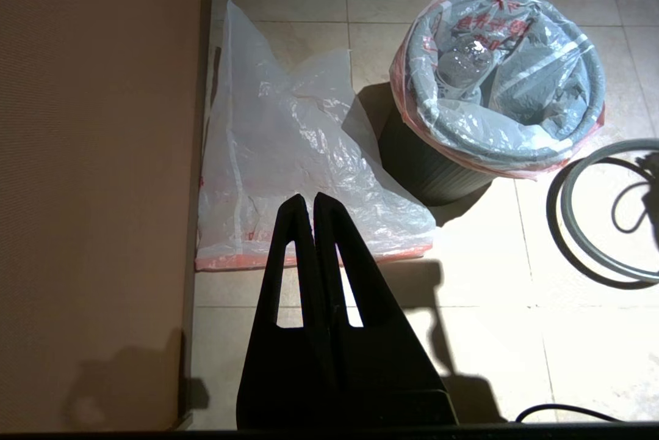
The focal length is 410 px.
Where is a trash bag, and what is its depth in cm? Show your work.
Pixel: (509, 129)
Endpoints: (392, 88), (604, 88)
Size in the image = 604 - 392 = 212 px
Physical size: about 26.3 cm
Depth = focal length * physical size / size in the image = 410 * 26.3 / 212 = 50.9 cm
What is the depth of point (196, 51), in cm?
74.2
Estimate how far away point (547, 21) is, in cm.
54.9
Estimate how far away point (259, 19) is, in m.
0.911
